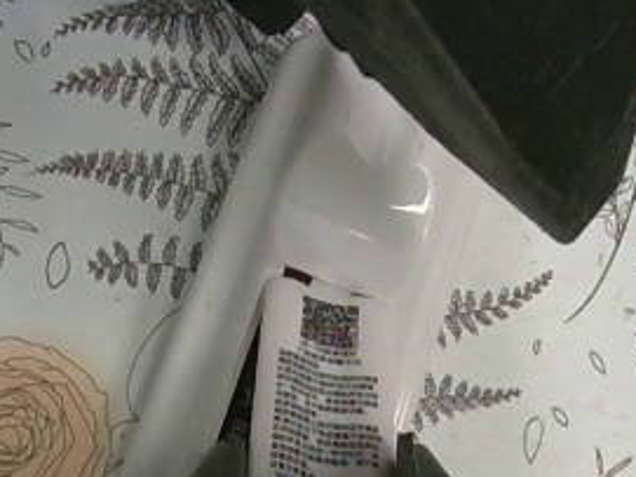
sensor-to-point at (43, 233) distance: 7.3 inches.
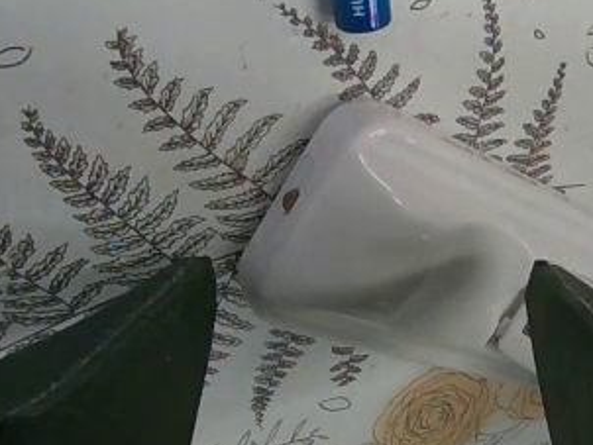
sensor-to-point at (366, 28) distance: 5.2 inches.
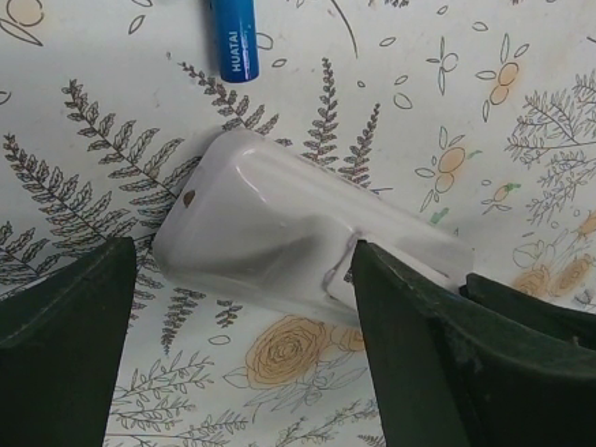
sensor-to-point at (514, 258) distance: 10.8 inches.
